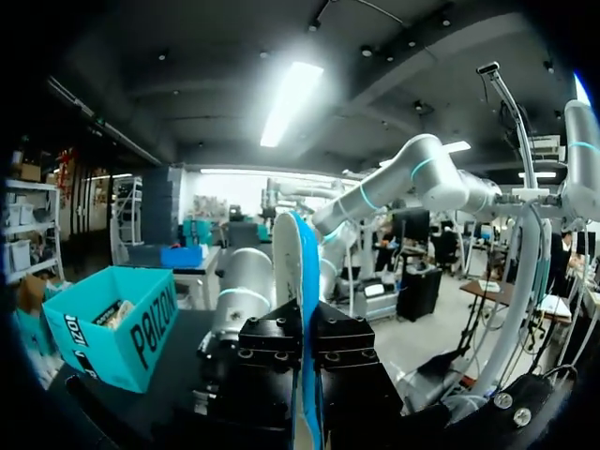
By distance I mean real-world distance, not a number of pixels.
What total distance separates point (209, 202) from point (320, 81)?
390.9 cm

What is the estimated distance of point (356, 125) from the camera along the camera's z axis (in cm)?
354.7

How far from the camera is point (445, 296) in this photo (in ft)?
7.837

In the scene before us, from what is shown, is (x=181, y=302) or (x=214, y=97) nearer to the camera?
(x=181, y=302)

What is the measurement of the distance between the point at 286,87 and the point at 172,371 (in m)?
2.493

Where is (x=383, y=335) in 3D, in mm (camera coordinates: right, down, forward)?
(760, 1016, 1623)

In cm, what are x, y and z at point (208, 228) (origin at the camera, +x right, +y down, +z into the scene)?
(-109.6, -2.2, 206.2)

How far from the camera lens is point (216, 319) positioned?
0.991 ft

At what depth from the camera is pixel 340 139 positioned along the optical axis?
4264 mm

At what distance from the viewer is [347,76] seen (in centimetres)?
211.6

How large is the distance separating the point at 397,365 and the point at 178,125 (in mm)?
5261

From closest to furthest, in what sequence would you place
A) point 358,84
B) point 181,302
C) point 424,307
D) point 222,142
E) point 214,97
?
point 181,302, point 424,307, point 358,84, point 214,97, point 222,142

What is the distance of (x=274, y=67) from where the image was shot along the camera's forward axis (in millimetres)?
1972

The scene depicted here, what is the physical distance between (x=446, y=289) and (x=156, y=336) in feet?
12.310

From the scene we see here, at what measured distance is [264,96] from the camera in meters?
2.653

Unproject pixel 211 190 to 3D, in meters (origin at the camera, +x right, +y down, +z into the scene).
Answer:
(-2.494, -1.047, 4.783)

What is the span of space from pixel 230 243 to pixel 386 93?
3.251 m

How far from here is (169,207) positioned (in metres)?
1.493

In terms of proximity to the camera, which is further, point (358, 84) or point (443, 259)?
point (443, 259)

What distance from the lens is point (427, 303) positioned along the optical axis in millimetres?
1854

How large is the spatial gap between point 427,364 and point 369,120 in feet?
12.705

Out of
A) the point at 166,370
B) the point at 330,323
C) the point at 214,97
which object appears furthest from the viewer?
the point at 214,97

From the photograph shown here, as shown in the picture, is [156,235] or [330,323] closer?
[330,323]
